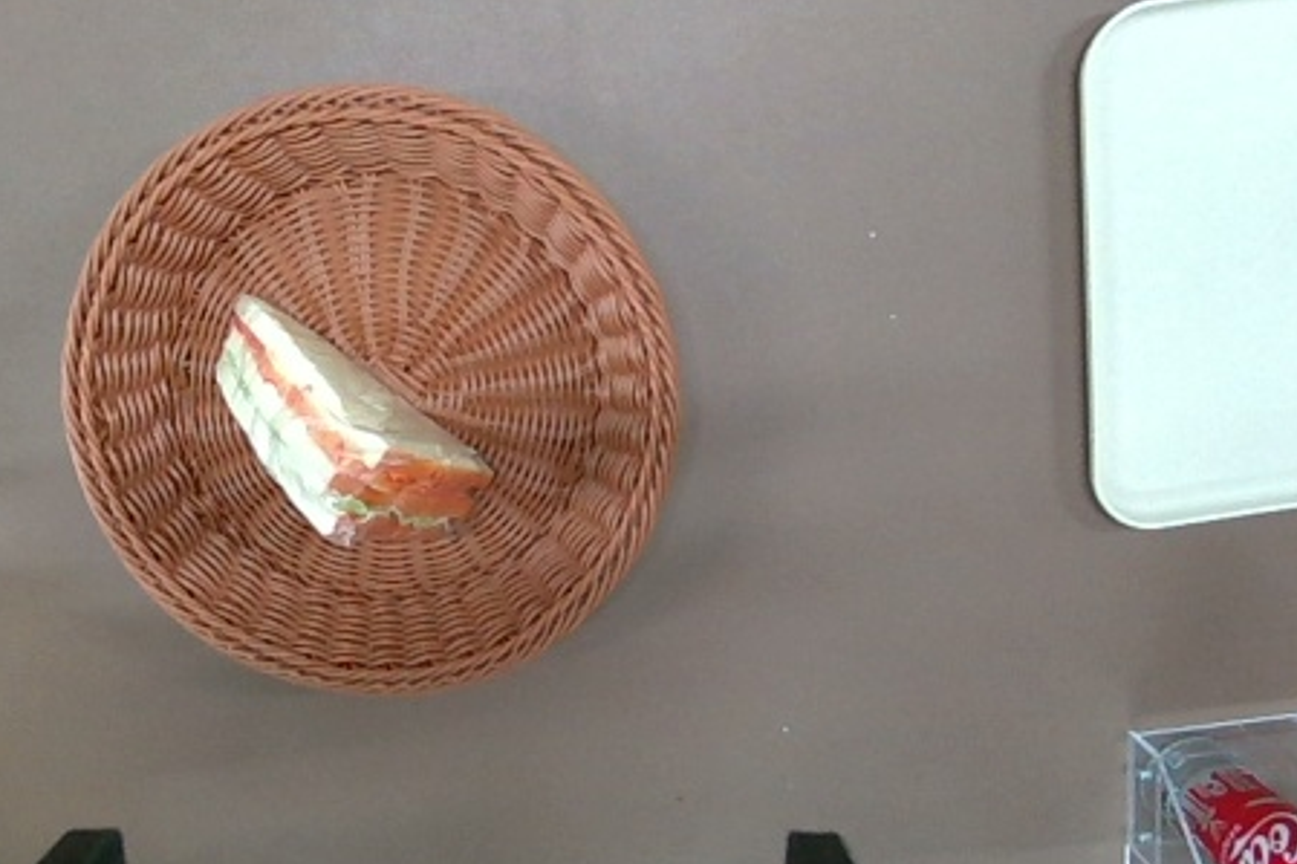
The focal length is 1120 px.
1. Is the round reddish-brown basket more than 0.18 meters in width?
yes
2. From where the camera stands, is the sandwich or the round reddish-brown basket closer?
the sandwich
